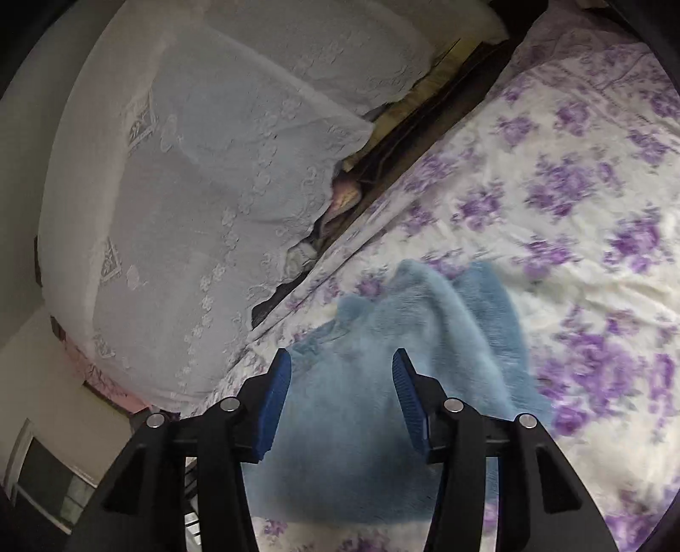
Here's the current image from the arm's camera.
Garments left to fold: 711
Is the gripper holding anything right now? Nothing that I can see; its fingers are open.
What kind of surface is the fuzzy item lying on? A white sheet with purple flowers.
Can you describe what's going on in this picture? A black two-fingered gripper with blue pads is positioned over a soft fabric item in a room. The item lies on a sheet with a floral print, and a white lace-trimmed cloth hangs nearby. The view is tilted, so the room appears at a slant.
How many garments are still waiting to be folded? 711 garments
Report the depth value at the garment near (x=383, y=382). 19.0 cm
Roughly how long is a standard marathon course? A marathon is about 42.2 kilometres long, or 26.2 miles.
